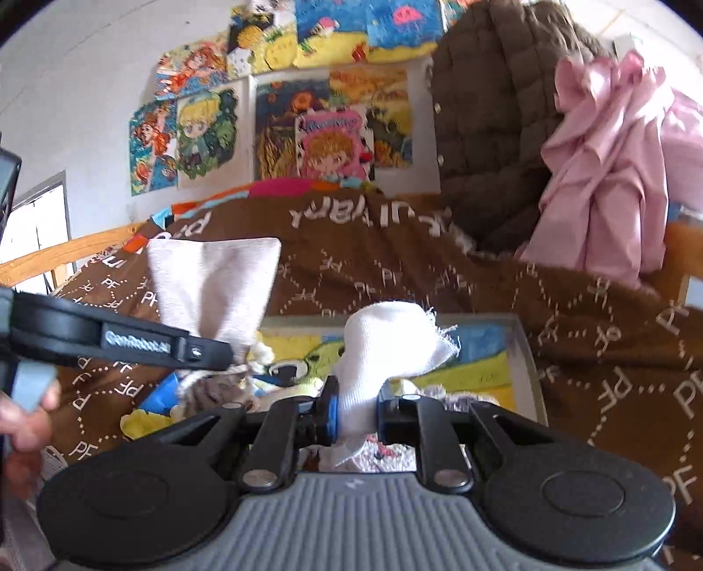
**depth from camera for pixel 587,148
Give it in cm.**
28.9 cm

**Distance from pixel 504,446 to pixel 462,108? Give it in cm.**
76.3 cm

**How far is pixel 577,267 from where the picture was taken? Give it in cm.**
31.1 cm

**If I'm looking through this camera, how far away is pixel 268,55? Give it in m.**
0.861 m

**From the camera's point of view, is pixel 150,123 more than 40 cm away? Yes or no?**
Yes

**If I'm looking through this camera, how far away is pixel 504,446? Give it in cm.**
6.3 cm

